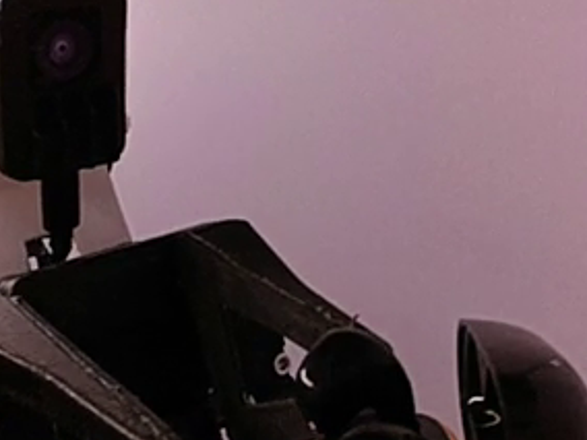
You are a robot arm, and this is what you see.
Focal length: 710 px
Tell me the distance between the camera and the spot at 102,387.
0.122 m

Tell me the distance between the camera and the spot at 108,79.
0.172 m

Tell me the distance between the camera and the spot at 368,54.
0.670 m

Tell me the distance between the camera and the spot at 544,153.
0.687 m

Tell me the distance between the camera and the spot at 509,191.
0.684 m

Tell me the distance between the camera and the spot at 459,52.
0.678 m

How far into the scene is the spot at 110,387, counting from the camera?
0.122 m

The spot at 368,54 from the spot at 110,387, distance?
0.590 m

